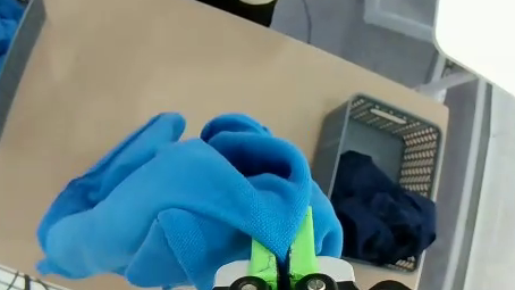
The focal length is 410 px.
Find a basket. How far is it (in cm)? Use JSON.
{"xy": [403, 143], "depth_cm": 90.5}
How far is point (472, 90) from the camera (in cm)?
221.1
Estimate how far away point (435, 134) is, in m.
0.814
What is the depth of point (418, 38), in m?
2.111
